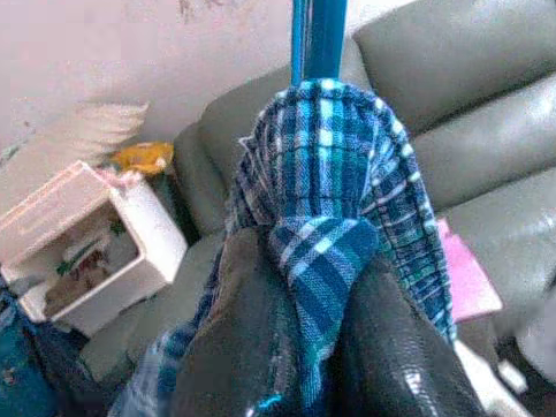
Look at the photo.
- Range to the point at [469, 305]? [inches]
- The depth is 34.8 in.
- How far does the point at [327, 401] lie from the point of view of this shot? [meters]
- I'd say 0.063 m.
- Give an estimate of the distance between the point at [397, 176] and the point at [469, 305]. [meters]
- Straight line: 0.870 m.
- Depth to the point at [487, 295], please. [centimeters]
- The depth is 89.0 cm.
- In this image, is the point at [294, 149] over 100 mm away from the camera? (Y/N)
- N
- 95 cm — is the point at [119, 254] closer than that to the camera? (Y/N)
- N
